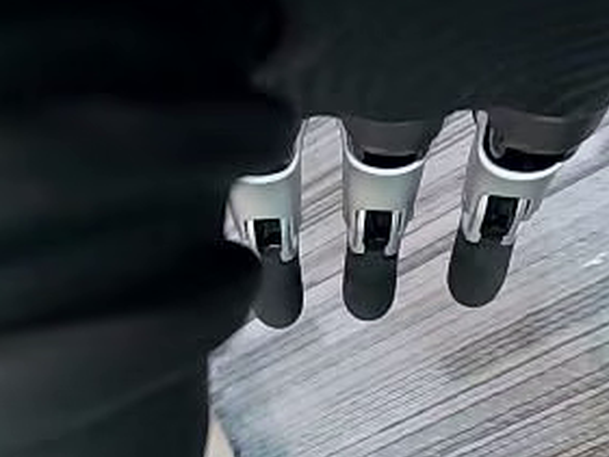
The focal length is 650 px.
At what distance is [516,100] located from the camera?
102 mm

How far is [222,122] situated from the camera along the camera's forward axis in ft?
0.20

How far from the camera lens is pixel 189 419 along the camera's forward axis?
0.214 ft

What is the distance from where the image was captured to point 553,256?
1.995 ft

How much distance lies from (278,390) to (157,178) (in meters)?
0.63

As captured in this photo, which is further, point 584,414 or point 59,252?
point 584,414

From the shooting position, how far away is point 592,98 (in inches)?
4.18

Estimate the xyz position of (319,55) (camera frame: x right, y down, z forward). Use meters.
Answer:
(0.002, -0.019, 0.079)

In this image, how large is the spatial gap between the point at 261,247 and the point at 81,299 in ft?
0.34

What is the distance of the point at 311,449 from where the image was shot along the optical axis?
61.9cm

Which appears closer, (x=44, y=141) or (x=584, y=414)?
(x=44, y=141)

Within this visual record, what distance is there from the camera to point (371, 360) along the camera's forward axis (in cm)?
63.4

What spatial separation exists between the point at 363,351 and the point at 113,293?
602mm

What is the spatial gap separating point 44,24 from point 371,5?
0.125 feet

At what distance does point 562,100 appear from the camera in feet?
0.34

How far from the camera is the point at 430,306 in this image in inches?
24.94

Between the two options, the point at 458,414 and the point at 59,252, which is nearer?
the point at 59,252

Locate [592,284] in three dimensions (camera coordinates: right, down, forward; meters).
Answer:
(0.259, 0.051, 0.584)

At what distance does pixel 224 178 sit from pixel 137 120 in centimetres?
1.1

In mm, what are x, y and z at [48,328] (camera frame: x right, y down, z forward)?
(-21, 8, 53)
